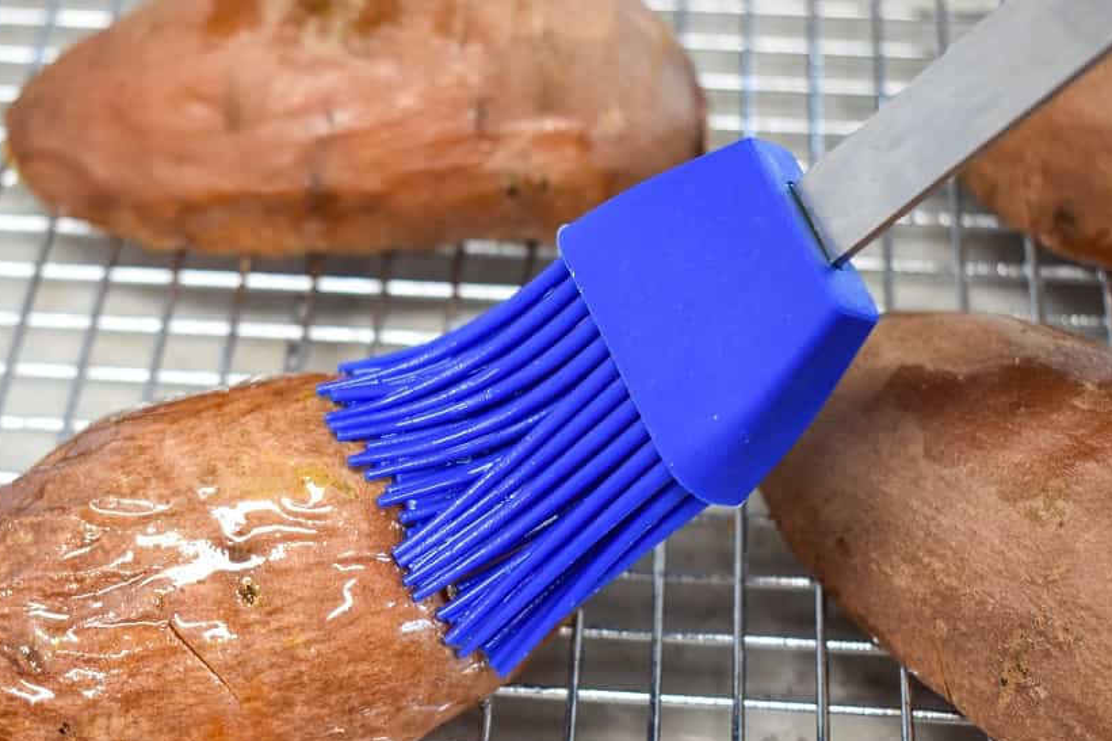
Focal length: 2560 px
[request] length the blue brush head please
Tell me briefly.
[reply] Looks like 0.080 m.
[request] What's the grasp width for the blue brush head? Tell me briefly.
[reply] roughly 0.043 m
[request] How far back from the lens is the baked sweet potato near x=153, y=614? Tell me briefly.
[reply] Depth: 0.387 m.
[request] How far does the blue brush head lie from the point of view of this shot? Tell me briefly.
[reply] Looks like 0.387 m.
